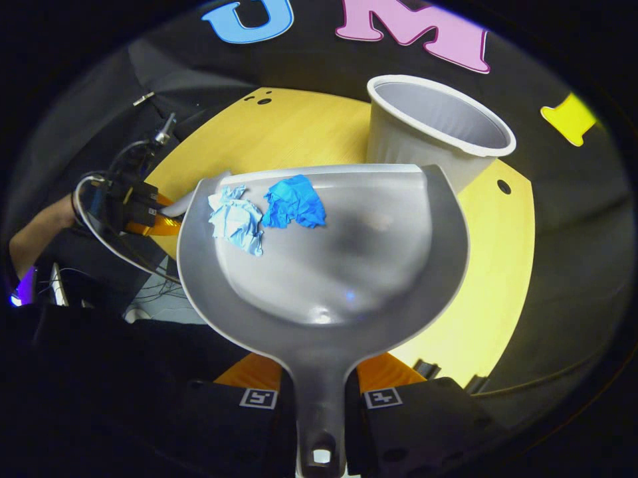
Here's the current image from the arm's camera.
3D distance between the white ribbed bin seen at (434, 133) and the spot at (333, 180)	9.8 cm
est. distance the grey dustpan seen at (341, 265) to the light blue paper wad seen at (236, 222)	9.2 cm
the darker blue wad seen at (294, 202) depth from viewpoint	16.7 cm
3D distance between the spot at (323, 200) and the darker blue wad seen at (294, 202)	2.4 cm
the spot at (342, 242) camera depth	16.0 cm
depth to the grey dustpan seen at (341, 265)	15.5 cm
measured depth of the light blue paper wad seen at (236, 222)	16.4 cm
